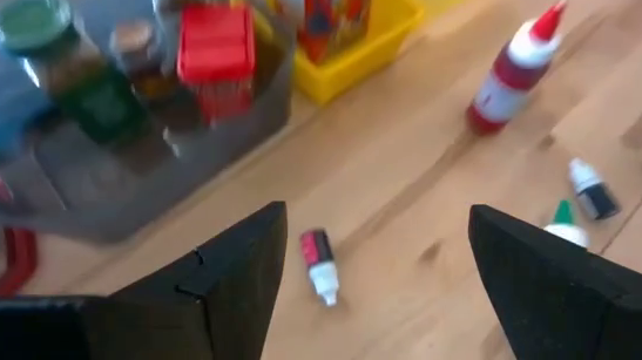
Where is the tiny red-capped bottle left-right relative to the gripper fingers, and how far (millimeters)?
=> Left: 28 mm.
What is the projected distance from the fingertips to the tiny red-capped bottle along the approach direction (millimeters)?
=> 110 mm.
